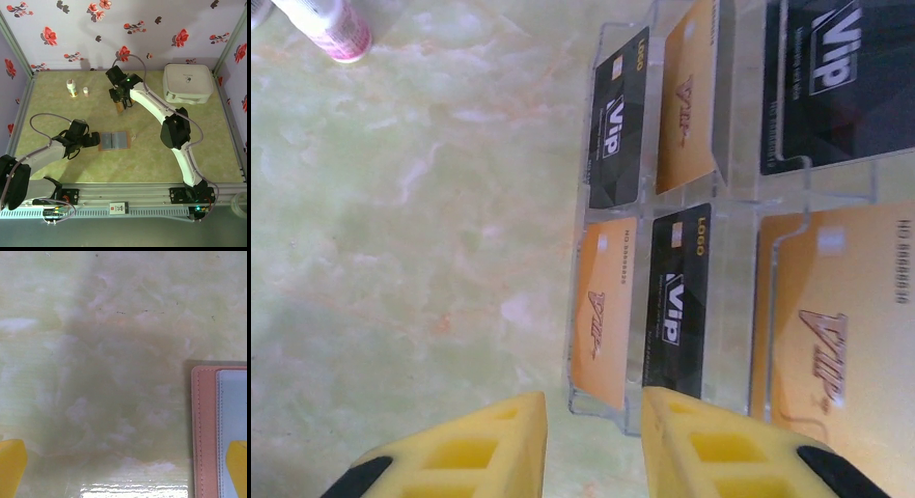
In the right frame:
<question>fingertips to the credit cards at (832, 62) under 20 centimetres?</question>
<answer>yes</answer>
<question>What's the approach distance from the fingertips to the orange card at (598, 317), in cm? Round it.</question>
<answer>about 10 centimetres</answer>
